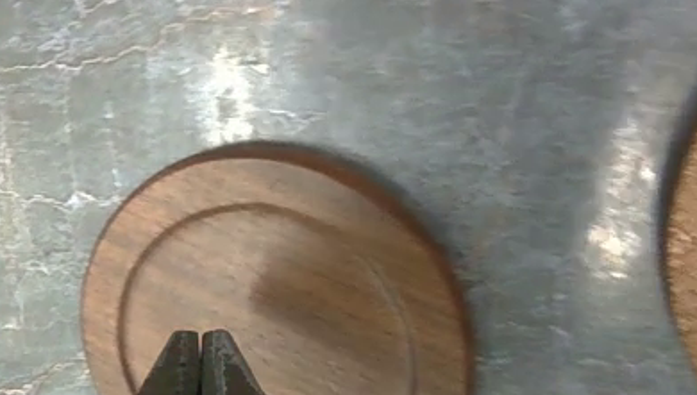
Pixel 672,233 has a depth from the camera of 14.1 cm.
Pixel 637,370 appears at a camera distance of 15.7 cm.
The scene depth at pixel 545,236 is 15.5 cm.
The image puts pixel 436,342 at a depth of 15.8 cm.
